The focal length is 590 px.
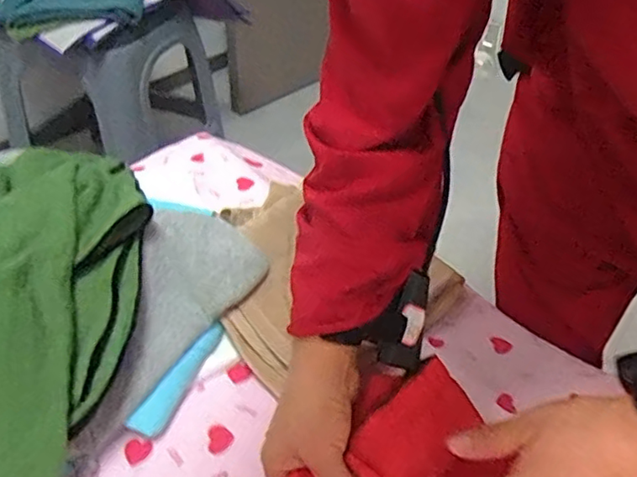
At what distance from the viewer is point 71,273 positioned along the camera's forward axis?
1.376 feet

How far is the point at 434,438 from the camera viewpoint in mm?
418

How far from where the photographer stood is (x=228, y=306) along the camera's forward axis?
1.641 feet

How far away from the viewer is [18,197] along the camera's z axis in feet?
1.48

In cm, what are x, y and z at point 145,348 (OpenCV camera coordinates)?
(-13.7, 8.7, 47.1)

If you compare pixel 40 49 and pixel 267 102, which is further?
pixel 267 102

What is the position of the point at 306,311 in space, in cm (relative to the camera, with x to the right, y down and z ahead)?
(-0.8, 4.9, 39.8)

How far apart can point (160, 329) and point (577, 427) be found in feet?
1.01

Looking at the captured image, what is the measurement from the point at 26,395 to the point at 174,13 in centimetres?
89.2

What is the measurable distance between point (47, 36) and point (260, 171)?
1.795ft

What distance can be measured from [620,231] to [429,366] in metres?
0.20

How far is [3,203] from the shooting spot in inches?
17.36

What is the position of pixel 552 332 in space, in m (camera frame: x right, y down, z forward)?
(0.223, 0.089, 0.571)

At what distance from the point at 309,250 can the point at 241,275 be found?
12.7 centimetres

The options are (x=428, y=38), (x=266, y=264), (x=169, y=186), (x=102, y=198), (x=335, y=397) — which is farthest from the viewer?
(x=169, y=186)

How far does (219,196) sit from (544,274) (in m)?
0.34

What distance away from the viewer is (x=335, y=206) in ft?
1.22

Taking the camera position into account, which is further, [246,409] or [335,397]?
[246,409]

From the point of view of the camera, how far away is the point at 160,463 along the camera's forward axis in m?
0.46

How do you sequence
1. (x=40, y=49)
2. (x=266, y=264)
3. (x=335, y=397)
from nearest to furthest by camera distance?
(x=335, y=397) < (x=266, y=264) < (x=40, y=49)

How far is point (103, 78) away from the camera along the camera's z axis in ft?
3.17

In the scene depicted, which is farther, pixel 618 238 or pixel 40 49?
pixel 40 49

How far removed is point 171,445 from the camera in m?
0.47
